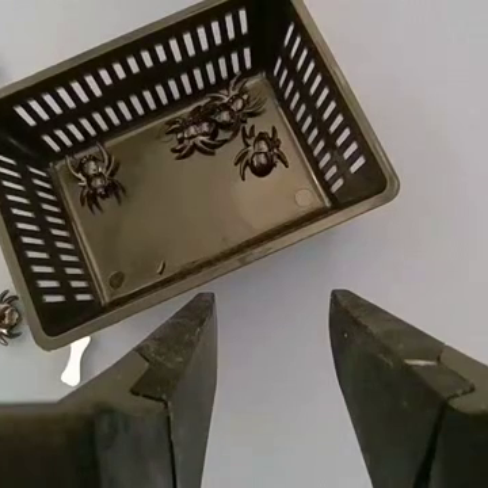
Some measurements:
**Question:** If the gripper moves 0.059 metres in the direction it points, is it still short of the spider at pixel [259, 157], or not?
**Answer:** Yes

